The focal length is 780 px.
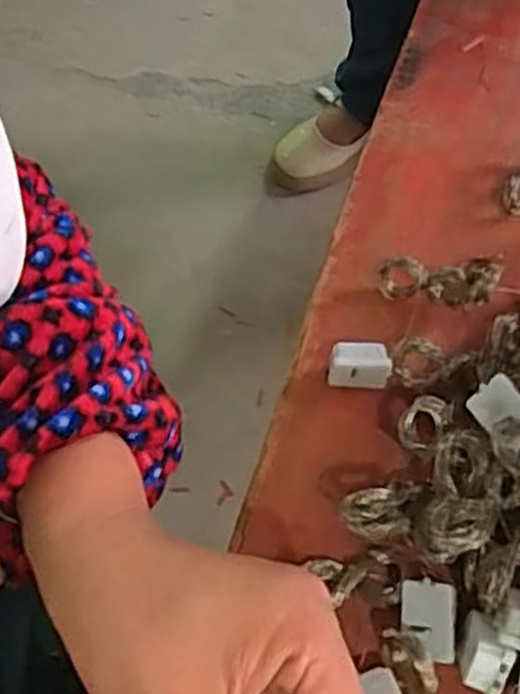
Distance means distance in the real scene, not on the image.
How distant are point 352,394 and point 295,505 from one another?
0.06 m

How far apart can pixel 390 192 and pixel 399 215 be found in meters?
0.02

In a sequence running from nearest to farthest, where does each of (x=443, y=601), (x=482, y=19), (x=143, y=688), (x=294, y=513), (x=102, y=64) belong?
(x=143, y=688)
(x=443, y=601)
(x=294, y=513)
(x=482, y=19)
(x=102, y=64)

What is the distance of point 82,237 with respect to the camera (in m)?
0.37

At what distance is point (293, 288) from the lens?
1014mm

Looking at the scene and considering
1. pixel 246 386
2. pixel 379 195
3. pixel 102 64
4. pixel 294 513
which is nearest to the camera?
pixel 294 513

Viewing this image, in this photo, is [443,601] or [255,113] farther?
[255,113]

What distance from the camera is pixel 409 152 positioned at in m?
0.45

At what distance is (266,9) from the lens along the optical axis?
1336 mm

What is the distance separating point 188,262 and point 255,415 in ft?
0.80

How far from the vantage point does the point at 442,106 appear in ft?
1.51

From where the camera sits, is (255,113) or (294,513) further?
(255,113)

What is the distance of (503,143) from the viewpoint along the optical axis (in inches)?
17.35

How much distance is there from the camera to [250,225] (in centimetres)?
106.6

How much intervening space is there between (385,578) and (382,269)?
14.7 cm

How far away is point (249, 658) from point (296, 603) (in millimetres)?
21

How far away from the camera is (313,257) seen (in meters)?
1.02

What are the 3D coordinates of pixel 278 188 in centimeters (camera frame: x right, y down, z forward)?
(2.7, -22.9, 110.3)

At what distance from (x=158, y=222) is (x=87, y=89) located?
11.96 inches

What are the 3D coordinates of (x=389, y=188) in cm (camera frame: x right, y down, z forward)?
(7.3, -9.0, 43.3)

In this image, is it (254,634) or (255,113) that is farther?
(255,113)

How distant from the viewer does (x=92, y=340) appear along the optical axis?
1.055 feet

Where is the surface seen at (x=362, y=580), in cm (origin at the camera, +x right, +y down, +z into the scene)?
(4.1, 9.2, 32.5)
